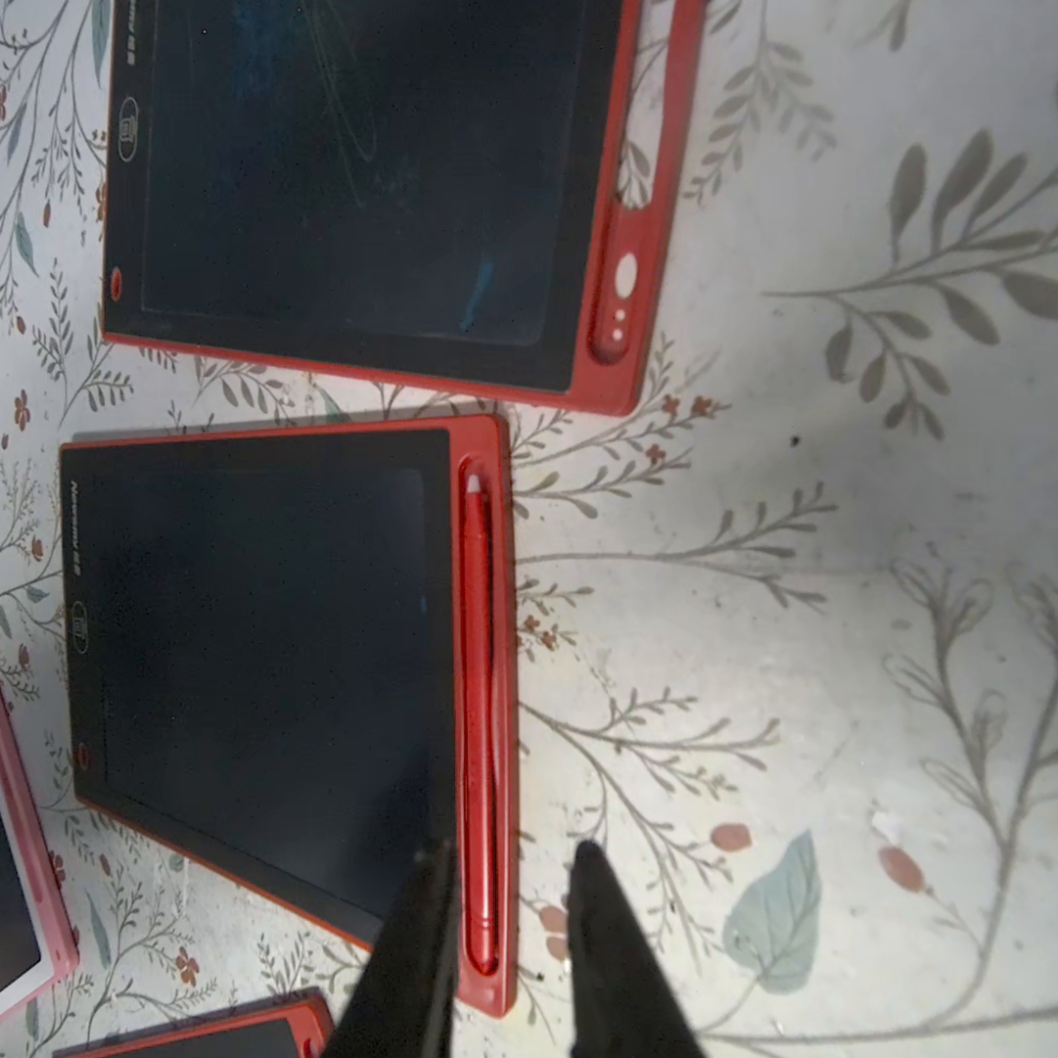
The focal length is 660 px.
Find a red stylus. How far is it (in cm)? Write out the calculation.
Pixel: (477, 536)
Endpoints: (471, 473), (482, 973)
Span in the image = √((482 - 471)² + (973 - 473)²) = 500 px
Physical span ≈ 11.9 cm
Distance = focal length × physical span / span in the image = 660 × 11.9 / 500 = 15.7 cm
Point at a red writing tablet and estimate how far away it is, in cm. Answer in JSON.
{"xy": [287, 570], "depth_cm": 20.6}
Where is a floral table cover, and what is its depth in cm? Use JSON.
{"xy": [1005, 577], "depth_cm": 11.0}
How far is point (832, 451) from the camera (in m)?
0.124
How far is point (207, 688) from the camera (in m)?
0.231
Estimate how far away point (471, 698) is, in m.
0.168
